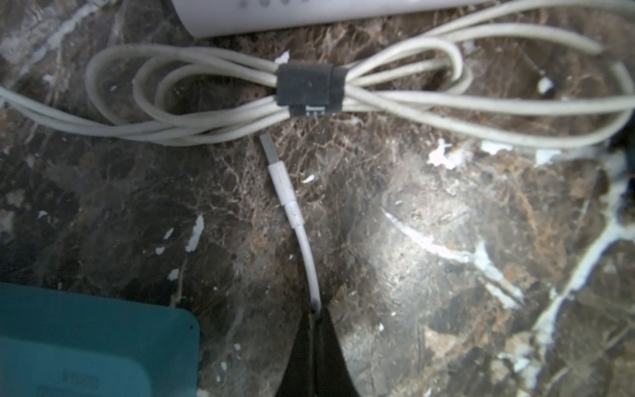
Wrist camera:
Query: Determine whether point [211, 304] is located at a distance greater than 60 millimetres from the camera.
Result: Yes
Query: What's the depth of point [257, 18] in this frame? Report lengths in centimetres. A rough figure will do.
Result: It's about 8 centimetres away.
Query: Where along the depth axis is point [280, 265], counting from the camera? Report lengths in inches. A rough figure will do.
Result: Roughly 4 inches.
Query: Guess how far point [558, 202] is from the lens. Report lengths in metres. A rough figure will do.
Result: Approximately 0.09 metres.
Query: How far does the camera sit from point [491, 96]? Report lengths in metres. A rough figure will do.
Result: I'd say 0.09 metres.
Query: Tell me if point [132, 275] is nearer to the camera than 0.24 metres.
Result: Yes
